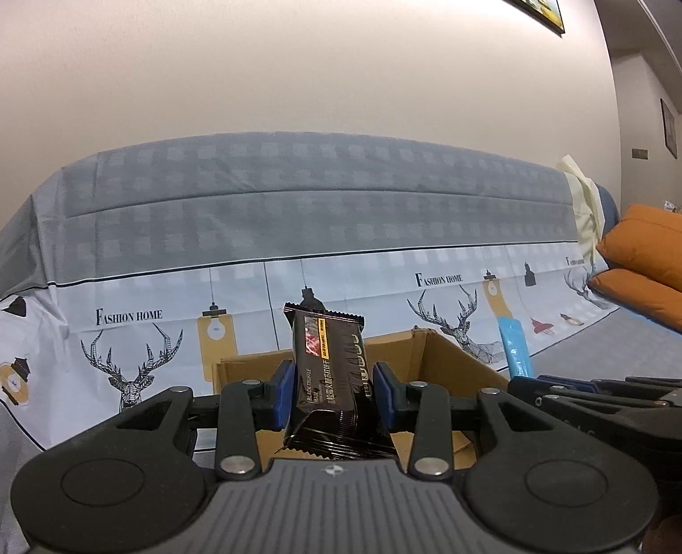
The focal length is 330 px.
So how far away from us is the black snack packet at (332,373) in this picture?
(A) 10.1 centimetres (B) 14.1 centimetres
(B)
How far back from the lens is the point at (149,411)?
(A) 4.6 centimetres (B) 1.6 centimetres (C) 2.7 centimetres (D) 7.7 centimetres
(D)
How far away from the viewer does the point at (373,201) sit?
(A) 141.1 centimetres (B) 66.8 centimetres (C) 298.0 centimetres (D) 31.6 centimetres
(B)
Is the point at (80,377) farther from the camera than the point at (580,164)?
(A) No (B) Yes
(A)
